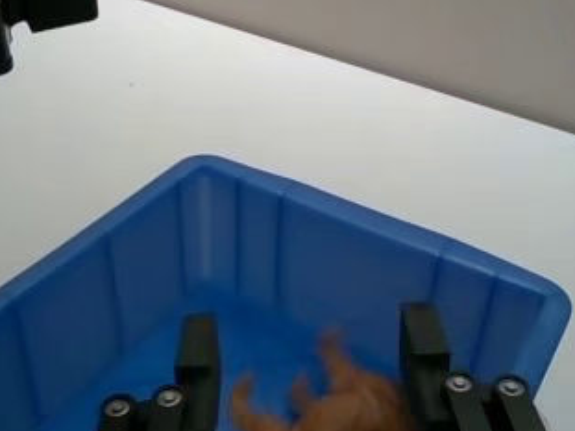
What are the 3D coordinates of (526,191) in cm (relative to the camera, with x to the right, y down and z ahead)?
(14.9, -1.5, 45.5)

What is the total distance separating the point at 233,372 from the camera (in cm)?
32.8

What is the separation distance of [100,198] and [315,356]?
0.176 m

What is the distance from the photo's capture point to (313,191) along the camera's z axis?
1.050 feet

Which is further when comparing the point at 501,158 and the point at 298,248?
the point at 501,158

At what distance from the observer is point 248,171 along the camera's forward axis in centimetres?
33.2

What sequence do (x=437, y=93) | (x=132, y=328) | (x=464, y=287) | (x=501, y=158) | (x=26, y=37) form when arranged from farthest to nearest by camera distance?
1. (x=26, y=37)
2. (x=437, y=93)
3. (x=501, y=158)
4. (x=132, y=328)
5. (x=464, y=287)

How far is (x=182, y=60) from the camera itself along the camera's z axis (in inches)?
22.85

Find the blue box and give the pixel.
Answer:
(352, 224)

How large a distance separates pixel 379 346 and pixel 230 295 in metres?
0.079

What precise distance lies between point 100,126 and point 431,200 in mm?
229

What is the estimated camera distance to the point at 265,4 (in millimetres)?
620

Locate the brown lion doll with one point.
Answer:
(326,422)

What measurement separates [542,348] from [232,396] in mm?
130

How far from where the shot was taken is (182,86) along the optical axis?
54.8 centimetres

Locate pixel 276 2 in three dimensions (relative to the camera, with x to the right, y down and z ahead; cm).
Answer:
(-0.9, -18.3, 61.3)

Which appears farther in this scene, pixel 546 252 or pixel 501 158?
pixel 501 158

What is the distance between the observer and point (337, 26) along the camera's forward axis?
591mm

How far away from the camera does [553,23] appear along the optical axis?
1.609 feet
